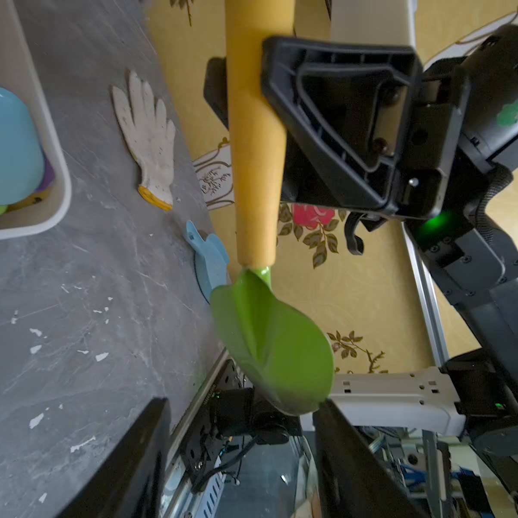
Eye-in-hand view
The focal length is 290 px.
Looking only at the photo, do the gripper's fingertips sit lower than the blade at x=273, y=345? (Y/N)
Y.
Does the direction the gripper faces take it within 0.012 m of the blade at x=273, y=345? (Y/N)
N.
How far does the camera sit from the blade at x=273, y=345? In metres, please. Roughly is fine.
Around 0.14 m.
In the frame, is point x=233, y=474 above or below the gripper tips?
Below.
